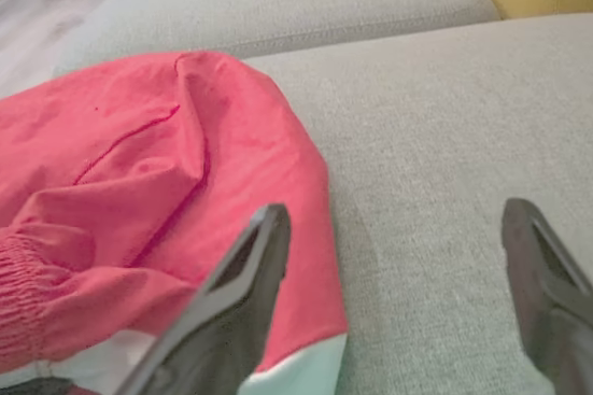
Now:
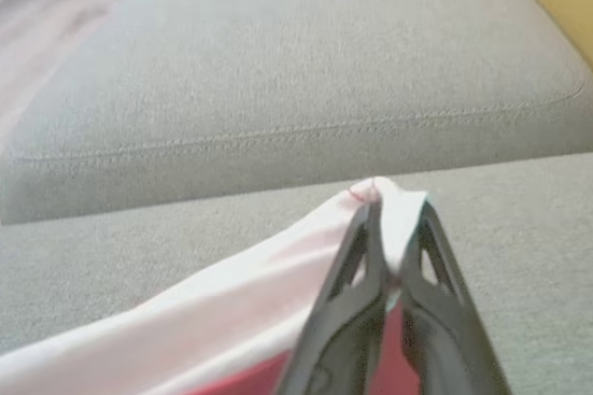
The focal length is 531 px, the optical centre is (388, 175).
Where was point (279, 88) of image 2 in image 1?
[261, 11]
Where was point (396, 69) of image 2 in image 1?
out of view
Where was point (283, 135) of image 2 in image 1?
[266, 40]
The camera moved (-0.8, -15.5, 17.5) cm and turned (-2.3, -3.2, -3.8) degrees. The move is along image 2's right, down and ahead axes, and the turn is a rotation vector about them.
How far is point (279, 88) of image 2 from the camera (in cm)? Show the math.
Match in image 1: (261, 11)
Lens distortion: small
Without the rotation = (261, 11) rotated by (2.3, 3.2, 3.8) degrees = (302, -18)
Parallax in y = -18 − 88 = -106 px
Pixels from centre = -18 − 175 = -193 px
Depth = (focal length × move down − pixels from centre × move ahead) / parallax = (531 × (-15.5) − (-193) × 17.5) / (-106) = (-8230.5 − (-3377.5)) / (-106) = -4853 / (-106) = 45.8 cm
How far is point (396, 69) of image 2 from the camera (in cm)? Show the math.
Match in image 1: out of view, so can't triangulate
Depth by eye ≈ 47.0 cm
